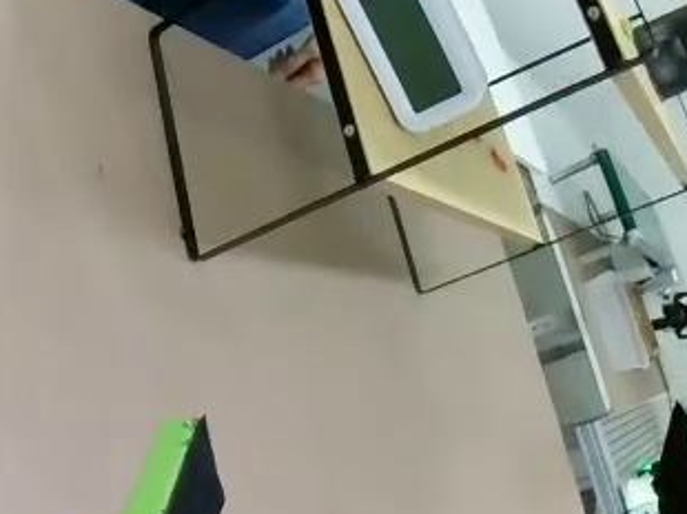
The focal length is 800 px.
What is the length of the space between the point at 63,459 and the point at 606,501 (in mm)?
1882

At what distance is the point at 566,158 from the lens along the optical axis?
99.60 inches

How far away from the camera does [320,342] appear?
707 millimetres

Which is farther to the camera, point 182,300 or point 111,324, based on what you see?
point 182,300

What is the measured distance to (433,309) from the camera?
37.82 inches

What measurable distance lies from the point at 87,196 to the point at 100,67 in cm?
11.7

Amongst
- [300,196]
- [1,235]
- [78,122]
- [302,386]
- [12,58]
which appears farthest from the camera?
[300,196]

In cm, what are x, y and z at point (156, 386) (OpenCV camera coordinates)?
(-12.2, 8.5, 51.1)

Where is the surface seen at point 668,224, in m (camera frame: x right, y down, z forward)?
(1.525, -0.137, 3.567)

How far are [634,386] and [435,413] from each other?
155.7cm

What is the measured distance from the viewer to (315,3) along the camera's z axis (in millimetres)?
556

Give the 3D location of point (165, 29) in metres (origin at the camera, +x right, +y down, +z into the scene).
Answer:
(-0.152, -0.190, 0.648)

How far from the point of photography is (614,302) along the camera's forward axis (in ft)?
7.61

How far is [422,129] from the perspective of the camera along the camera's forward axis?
580mm

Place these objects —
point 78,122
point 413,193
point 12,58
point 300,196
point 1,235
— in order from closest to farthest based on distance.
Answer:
point 1,235
point 12,58
point 78,122
point 413,193
point 300,196

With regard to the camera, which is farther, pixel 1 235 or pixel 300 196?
pixel 300 196

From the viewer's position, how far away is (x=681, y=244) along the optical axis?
3529 millimetres

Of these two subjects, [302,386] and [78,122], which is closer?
[78,122]

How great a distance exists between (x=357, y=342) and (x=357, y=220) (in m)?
0.15

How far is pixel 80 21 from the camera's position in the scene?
56.5 cm

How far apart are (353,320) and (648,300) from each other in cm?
233.9

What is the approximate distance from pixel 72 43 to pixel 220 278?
0.21 meters

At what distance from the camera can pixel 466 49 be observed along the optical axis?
0.56m
